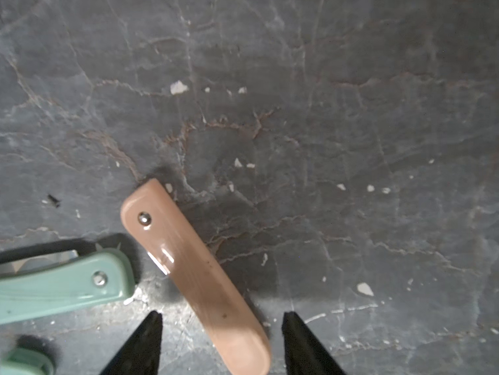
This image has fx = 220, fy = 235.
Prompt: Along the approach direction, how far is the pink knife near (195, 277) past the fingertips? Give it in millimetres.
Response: Roughly 10 mm.

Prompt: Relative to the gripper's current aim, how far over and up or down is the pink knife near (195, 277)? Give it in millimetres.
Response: 14 mm to the left and 13 mm up.

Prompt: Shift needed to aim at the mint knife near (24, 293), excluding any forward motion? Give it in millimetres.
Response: That's 86 mm to the left and 11 mm up.

